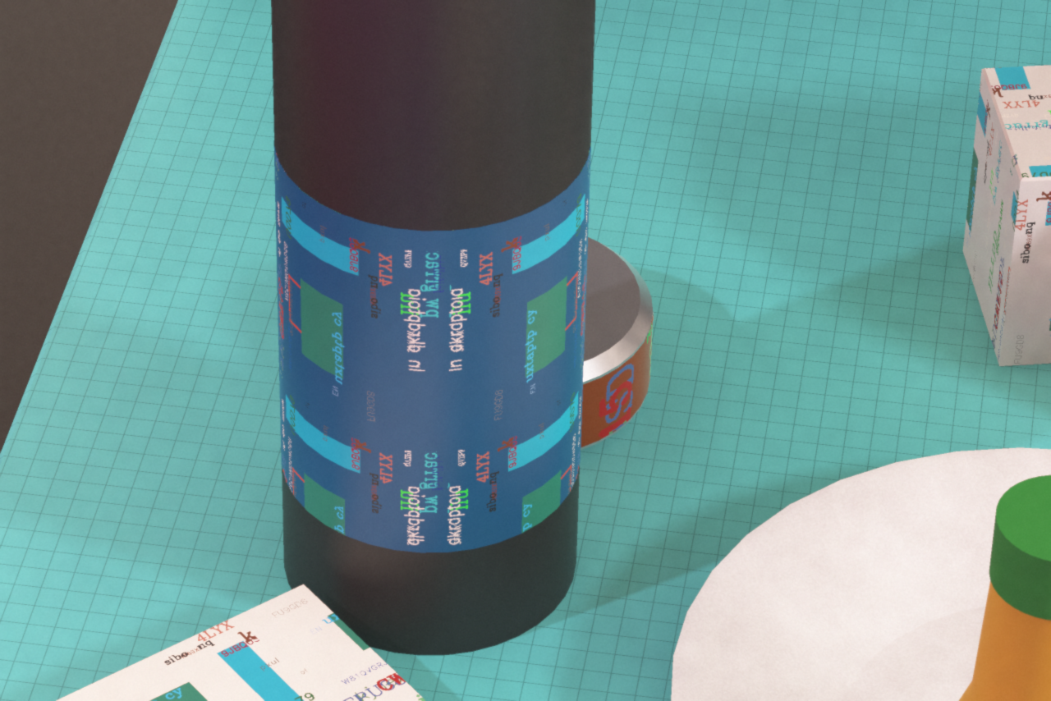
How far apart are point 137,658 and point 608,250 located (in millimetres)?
210

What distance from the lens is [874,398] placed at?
1.329 metres

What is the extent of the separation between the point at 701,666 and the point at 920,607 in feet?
0.267

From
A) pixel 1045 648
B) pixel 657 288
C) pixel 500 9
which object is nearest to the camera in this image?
pixel 1045 648

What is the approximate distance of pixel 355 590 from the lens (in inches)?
48.13

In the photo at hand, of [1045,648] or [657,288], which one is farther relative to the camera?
[657,288]

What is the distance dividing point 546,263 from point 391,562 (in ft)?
0.357

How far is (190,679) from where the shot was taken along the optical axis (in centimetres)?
119.2

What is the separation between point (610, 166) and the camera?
1424 millimetres

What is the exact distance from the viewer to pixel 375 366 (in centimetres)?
116.7

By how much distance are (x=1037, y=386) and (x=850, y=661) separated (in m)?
0.152

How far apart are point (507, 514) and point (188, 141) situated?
27.7cm

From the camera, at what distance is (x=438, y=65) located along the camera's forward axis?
1101 millimetres

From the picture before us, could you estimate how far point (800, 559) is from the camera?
124.0 cm

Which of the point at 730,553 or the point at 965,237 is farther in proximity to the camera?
the point at 965,237

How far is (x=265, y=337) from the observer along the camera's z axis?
4.419 feet

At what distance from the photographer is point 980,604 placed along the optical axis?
49.08 inches

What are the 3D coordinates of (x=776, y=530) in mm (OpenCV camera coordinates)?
(74, 53, 1242)

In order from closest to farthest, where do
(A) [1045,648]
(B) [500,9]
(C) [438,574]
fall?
(A) [1045,648] → (B) [500,9] → (C) [438,574]

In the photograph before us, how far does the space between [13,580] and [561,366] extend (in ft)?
0.610

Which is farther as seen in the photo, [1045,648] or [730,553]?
[730,553]

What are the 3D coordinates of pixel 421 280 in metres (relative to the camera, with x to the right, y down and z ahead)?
(-0.028, -0.019, 1.145)

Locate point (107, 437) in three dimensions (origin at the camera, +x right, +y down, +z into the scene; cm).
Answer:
(-13.0, 2.7, 130.6)
